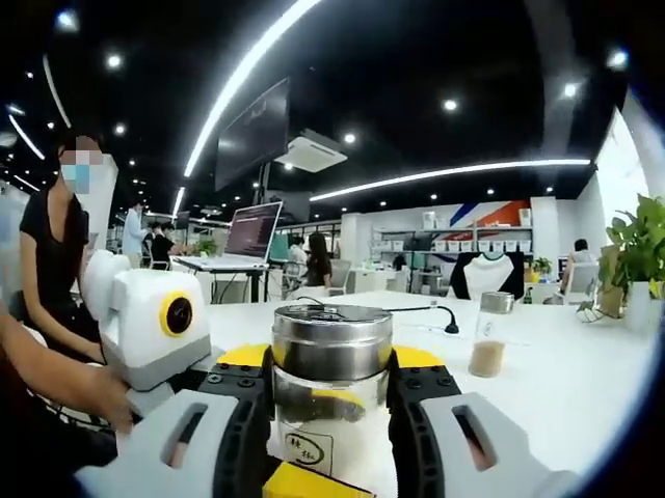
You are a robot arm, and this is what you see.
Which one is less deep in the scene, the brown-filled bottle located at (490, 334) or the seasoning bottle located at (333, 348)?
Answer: the seasoning bottle
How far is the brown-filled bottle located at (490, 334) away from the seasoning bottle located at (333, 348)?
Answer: roughly 0.28 metres
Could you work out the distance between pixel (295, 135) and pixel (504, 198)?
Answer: roughly 4.76 metres
